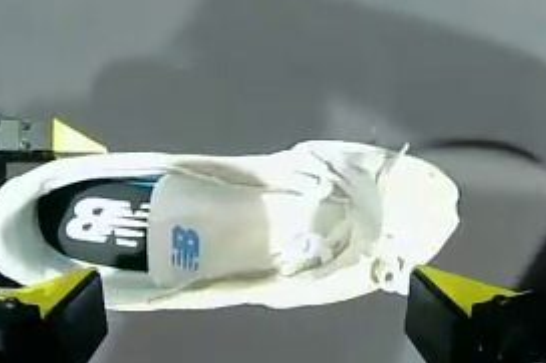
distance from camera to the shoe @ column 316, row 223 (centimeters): 23.0
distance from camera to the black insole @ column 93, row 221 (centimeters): 23.7
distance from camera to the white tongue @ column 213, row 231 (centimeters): 20.1
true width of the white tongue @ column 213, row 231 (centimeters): 4.7
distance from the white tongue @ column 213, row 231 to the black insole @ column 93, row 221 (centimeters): 8.4
